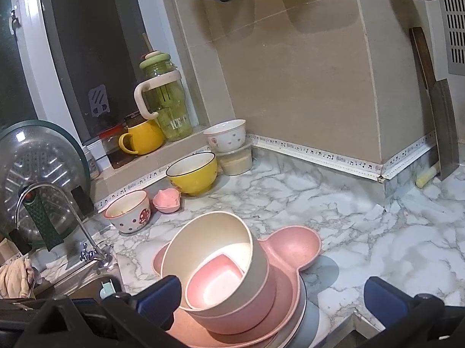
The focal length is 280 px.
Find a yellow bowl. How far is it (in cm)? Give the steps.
Pixel: (192, 174)
Edge pixels: (171, 182), (217, 167)
Size in pixels = sqrt((217 - 171)^2 + (182 - 167)^2) = 48 px
True size: about 11.3 cm
Distance from the camera = focal length * true size / size in pixels = 280 * 11.3 / 48 = 65.9 cm
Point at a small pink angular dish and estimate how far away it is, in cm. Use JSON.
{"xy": [219, 276], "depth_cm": 31.2}
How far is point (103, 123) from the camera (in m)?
0.65
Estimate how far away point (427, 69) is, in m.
0.40
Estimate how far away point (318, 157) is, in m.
0.56
